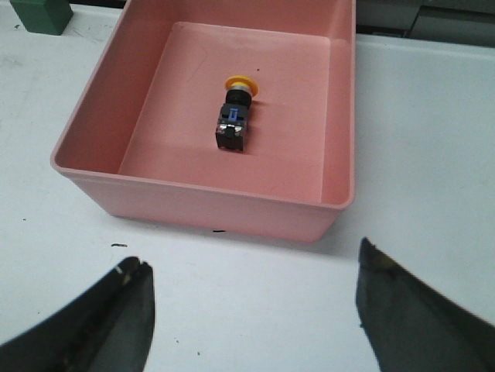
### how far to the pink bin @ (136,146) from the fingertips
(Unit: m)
approx. 0.340 m

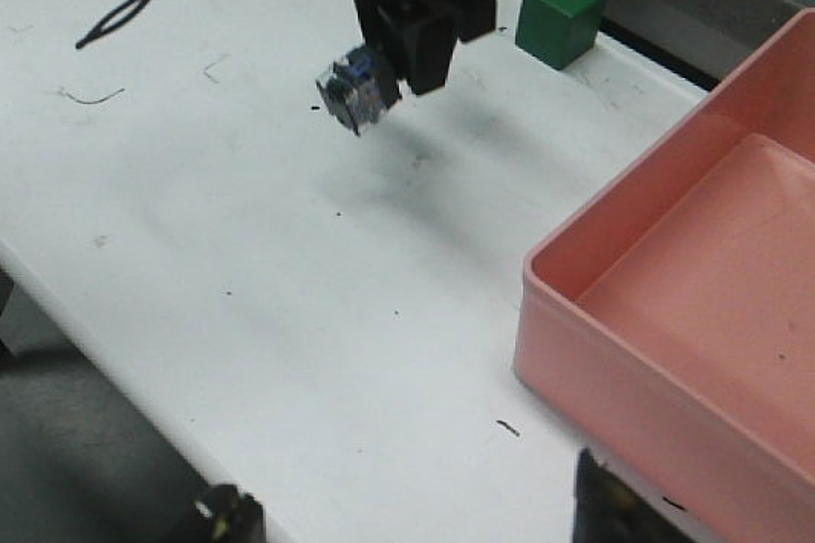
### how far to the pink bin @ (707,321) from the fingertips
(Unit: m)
approx. 0.409 m

